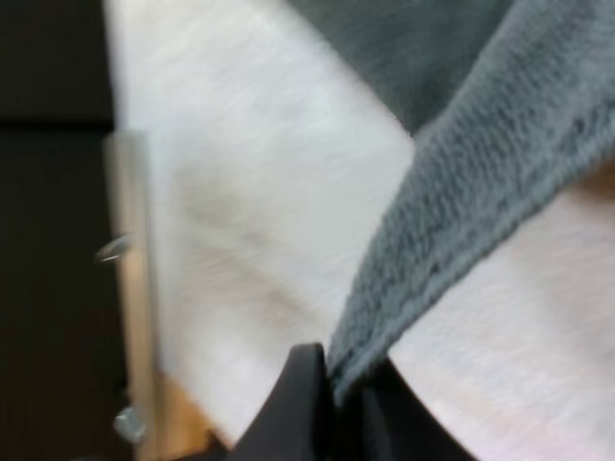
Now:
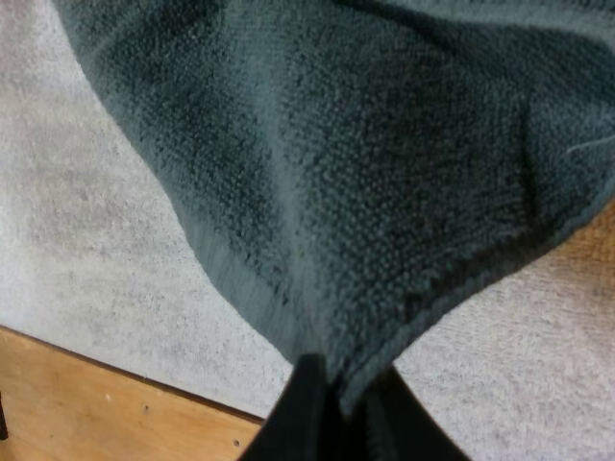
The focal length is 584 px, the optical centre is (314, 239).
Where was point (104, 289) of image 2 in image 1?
out of view
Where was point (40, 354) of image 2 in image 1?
out of view
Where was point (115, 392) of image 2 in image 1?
out of view
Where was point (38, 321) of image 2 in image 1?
out of view
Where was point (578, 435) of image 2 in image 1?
out of view
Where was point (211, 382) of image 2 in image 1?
out of view
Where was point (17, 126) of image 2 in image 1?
[294, 318]
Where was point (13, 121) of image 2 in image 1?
[292, 313]
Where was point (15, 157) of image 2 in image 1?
[288, 341]
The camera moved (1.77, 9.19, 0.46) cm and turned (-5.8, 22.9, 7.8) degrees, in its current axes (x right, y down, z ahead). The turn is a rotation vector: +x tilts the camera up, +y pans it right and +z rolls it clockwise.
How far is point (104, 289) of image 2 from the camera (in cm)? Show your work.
In image 1: out of view, so can't triangulate
Estimated depth: about 33.9 cm
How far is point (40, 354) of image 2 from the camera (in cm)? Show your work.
In image 1: out of view, so can't triangulate
Estimated depth: about 39.6 cm
